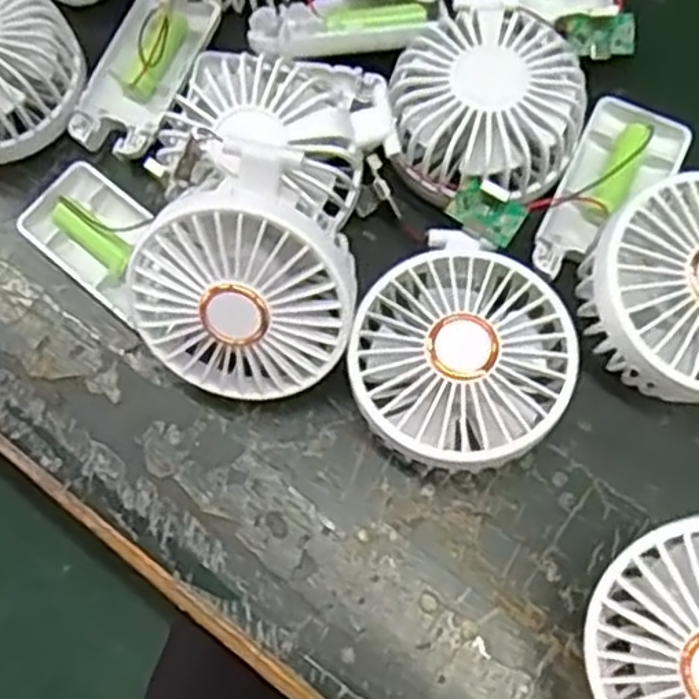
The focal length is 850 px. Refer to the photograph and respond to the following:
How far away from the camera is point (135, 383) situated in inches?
14.74

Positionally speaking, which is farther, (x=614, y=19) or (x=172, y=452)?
(x=614, y=19)

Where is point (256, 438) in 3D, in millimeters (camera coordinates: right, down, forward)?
(-40, 38, 363)

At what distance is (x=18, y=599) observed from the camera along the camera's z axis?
1065 millimetres

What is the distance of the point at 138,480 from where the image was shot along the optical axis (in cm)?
36.0

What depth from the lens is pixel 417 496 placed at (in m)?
0.351

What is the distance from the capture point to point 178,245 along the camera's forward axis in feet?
1.024

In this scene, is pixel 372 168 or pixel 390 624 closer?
pixel 390 624

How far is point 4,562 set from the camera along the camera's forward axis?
3.567 ft

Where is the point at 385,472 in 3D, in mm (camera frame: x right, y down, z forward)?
(15, 52, 356)

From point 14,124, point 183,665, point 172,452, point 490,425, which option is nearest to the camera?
point 490,425

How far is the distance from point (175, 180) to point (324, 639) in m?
0.191

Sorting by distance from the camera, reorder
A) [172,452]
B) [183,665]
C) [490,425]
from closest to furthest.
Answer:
[490,425]
[172,452]
[183,665]

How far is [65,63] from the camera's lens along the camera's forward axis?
1.350ft

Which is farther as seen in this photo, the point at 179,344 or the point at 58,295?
the point at 58,295

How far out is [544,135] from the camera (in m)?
0.365

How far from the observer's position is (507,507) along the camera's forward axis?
34.9 cm

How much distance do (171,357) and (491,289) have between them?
0.132m

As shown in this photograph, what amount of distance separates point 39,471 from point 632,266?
259 mm

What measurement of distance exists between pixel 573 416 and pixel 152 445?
0.180 m

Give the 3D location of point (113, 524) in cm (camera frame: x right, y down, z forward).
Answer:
(-10.0, 7.5, 35.5)

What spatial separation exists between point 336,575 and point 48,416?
146mm

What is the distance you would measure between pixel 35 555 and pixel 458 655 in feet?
2.912
